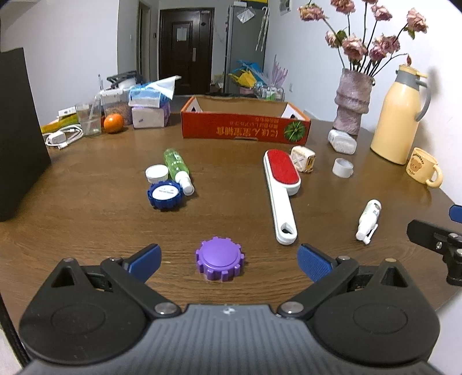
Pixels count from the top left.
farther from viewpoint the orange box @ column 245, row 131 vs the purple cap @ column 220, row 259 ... the orange box
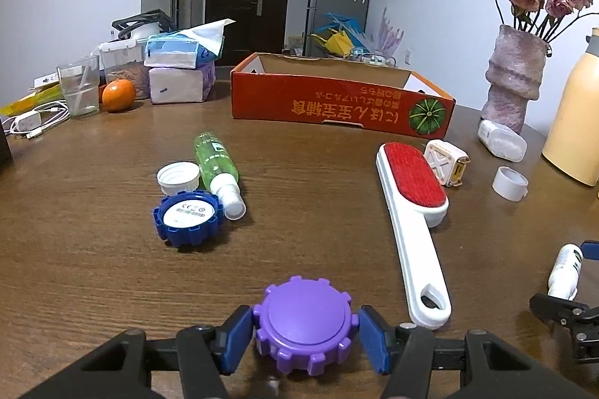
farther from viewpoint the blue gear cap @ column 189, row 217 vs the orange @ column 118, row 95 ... the orange
